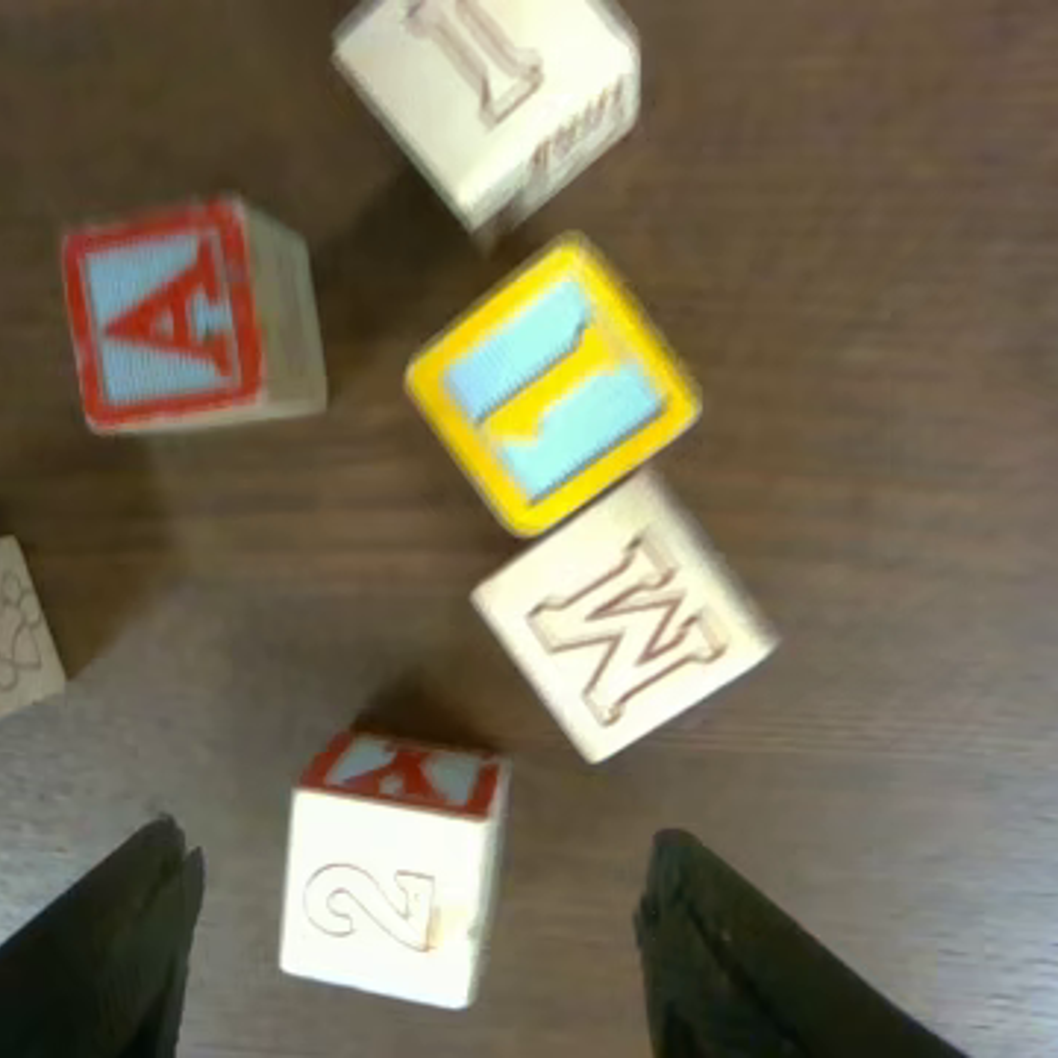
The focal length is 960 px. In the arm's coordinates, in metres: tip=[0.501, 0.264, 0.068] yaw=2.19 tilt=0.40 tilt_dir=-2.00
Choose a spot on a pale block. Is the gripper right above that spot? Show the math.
Pale block: pixel (627, 621)
Spot straight below the gripper: (501, 693)
Gap right in the image: about 0.021 m
Gap up in the image: about 0.019 m
Image right, in the arm's axes = (cos(yaw), sin(yaw)) = (cos(2.19), sin(2.19)) = (-0.580, 0.814)
Image up, in the arm's axes = (-sin(yaw), cos(yaw)) = (-0.814, -0.580)
Move = gap right * image right + gap up * image up = 0.021 * (-0.580, 0.814) + 0.019 * (-0.814, -0.580) = (-0.028, 0.006) m
Target = tip + move = (0.501, 0.264) + (-0.028, 0.006) = (0.473, 0.270) m
Distance to move = sqrt((-0.028)^2 + 0.006^2) = 0.029 m
Lined up (within 0.02 m)? 0.029 >= 0.02, so no
